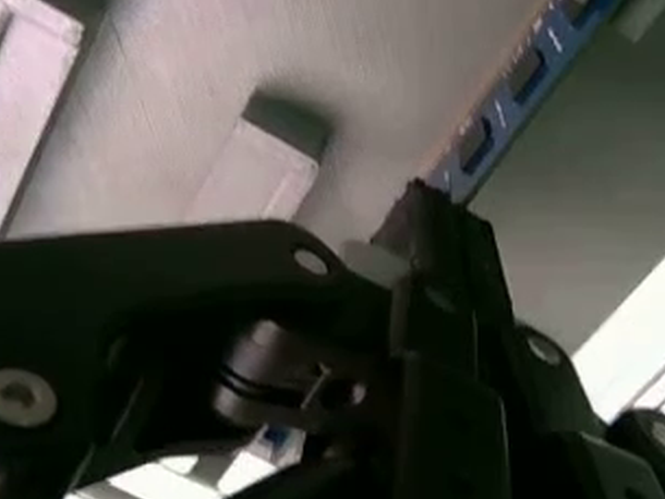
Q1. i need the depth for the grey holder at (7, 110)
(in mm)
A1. 162 millimeters

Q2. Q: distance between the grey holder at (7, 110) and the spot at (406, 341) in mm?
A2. 96 millimeters

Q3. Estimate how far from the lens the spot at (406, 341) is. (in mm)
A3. 106 millimeters

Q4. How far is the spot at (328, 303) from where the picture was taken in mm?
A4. 109 millimeters

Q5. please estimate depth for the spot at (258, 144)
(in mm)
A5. 160 millimeters

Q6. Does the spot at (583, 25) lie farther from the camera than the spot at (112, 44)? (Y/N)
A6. N

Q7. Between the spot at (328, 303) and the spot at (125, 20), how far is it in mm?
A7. 81 millimeters

